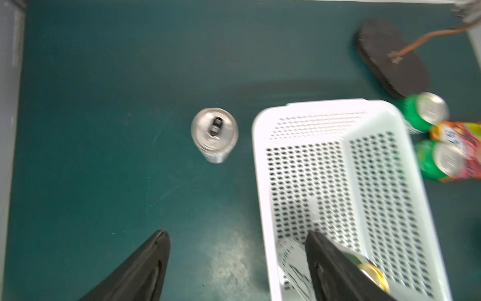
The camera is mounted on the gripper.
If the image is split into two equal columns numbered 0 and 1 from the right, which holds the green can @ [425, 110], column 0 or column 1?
column 0
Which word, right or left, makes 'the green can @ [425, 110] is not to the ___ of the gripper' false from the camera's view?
right
